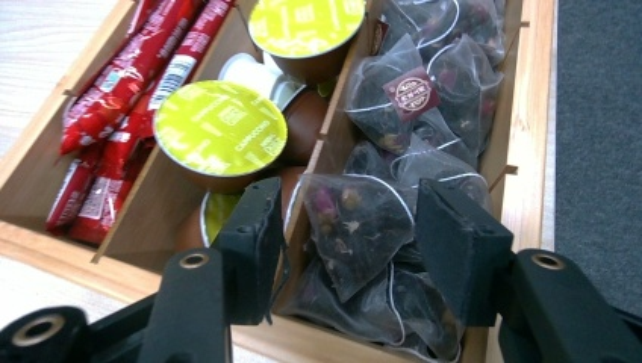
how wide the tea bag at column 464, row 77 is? 3.2 cm
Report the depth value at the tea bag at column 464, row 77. 14.3 cm
